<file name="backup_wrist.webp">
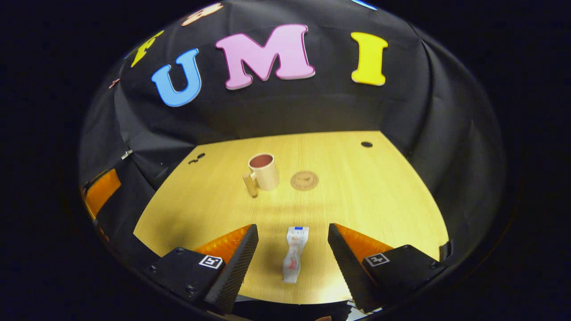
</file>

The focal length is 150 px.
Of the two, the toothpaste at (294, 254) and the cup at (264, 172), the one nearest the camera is the toothpaste.
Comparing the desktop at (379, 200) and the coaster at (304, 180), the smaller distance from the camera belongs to the desktop.
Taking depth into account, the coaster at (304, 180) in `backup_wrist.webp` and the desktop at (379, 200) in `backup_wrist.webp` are 9.5in apart.
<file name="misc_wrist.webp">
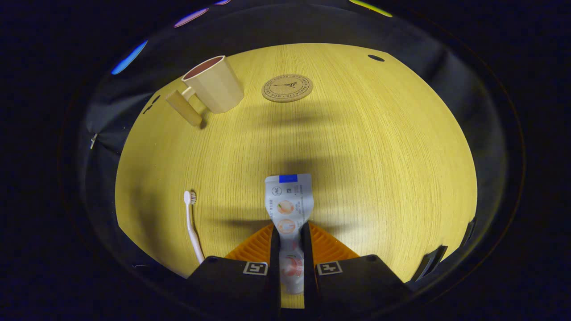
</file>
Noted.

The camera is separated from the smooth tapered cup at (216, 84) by 6.7in.
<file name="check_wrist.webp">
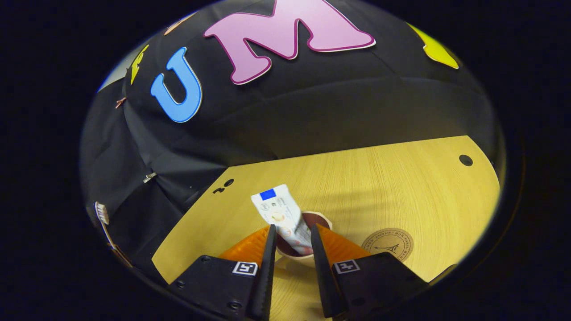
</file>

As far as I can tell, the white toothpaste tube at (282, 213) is 5.2in from the camera.
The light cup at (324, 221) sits 6.2in from the camera.
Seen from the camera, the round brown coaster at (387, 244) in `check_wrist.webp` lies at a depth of 5.9in.
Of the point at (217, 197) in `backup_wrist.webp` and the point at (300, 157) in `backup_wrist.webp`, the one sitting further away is the point at (300, 157) in `backup_wrist.webp`.
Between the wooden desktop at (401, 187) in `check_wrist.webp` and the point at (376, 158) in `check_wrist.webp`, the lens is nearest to the wooden desktop at (401, 187) in `check_wrist.webp`.
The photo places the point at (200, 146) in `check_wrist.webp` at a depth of 22.1in.
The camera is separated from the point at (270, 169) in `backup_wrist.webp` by 15.8in.
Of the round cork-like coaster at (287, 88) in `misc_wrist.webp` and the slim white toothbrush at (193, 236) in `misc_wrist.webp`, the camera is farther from the round cork-like coaster.
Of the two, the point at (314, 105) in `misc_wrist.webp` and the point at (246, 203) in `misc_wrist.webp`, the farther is the point at (314, 105) in `misc_wrist.webp`.
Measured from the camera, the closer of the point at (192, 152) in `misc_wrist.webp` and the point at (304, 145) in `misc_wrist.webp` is the point at (304, 145) in `misc_wrist.webp`.
